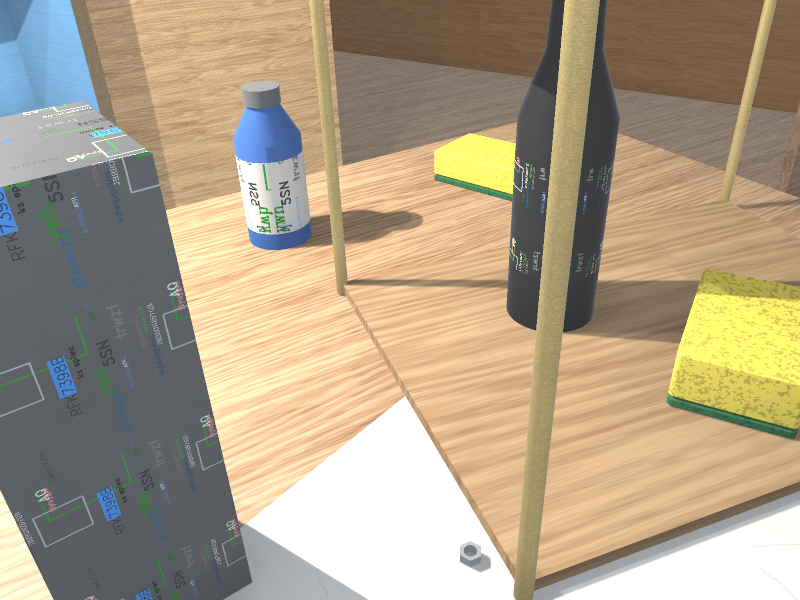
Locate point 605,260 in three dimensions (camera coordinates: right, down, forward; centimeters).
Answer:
(16.1, -3.1, 54.7)

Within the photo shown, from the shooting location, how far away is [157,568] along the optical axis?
11.14 inches

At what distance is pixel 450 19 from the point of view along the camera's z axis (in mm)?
3429

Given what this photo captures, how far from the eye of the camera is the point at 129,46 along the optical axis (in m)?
1.51

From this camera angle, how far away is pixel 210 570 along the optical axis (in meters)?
0.30

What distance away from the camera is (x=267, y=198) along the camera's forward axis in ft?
1.89

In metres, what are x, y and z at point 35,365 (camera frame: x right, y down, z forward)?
(-0.113, 0.020, 0.217)

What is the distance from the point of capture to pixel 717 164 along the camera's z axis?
234.9 centimetres

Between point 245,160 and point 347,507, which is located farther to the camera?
point 245,160

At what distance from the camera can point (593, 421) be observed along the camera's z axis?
394 millimetres

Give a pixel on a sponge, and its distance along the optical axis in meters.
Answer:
(741,354), 0.379 meters

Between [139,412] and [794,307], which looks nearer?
[139,412]

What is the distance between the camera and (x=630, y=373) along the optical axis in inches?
16.88

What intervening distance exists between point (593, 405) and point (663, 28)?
115.37 inches

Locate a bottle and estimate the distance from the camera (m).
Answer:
(271, 170), 0.562 m

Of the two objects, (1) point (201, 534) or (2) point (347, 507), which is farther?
(2) point (347, 507)

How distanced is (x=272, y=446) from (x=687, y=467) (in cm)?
22.5

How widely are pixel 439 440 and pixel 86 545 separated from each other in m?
0.19

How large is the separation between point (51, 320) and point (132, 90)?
4.939 feet
